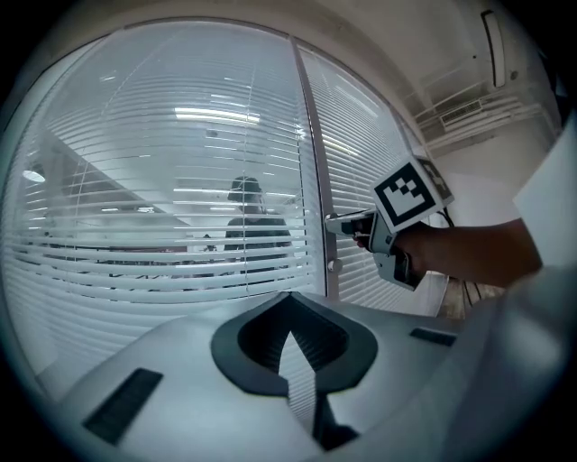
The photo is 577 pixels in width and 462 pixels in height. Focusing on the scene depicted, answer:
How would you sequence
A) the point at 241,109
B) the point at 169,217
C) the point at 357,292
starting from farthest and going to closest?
the point at 357,292 > the point at 241,109 > the point at 169,217

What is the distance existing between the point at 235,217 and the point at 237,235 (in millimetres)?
31

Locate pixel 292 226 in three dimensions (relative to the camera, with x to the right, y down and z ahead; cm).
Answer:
(0.4, -0.5, 25.7)

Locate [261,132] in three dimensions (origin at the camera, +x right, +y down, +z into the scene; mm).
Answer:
(-61, -203, 244)

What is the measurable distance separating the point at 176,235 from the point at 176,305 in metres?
0.106

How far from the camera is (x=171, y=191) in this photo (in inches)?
6.61

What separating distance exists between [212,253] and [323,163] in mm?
298

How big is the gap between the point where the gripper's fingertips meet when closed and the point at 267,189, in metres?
0.190

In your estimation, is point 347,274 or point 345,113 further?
point 345,113

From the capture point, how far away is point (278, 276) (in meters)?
0.236

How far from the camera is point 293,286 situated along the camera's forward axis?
246 mm

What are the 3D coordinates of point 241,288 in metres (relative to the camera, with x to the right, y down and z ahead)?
(-0.080, 0.096, 0.205)

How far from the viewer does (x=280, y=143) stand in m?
0.263

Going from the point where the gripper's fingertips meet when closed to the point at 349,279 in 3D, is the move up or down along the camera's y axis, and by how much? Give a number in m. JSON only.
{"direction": "down", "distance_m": 0.070}

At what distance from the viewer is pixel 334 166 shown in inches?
12.69

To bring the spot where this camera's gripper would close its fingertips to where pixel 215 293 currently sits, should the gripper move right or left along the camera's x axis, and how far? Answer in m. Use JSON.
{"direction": "left", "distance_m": 0.126}

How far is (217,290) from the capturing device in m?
0.188

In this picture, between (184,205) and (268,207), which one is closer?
(184,205)

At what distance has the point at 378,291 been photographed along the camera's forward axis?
371 millimetres

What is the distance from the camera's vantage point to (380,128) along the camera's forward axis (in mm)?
520

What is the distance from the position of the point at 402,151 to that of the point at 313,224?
2.886 feet

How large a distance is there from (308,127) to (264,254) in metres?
0.325

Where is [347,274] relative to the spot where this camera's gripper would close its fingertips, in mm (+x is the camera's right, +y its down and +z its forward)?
(132, 57, 200)

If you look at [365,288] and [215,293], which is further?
[365,288]

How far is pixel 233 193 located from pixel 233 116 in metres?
0.172

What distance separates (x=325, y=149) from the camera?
311 mm

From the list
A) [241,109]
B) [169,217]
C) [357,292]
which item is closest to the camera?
[169,217]
